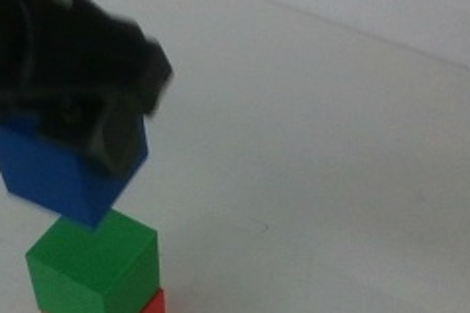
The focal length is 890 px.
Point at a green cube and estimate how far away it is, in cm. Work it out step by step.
Position in the image: (93, 266)
Edge pixels: (39, 239), (150, 299)
Size in pixels = √((150 - 39)² + (299 - 239)²) = 126 px
Real size ≈ 7.0 cm
Distance = focal length · real size / size in pixels = 890 · 7.0 / 126 = 49.4 cm
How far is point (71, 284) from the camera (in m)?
0.457
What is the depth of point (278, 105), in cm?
65.3
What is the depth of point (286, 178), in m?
0.612
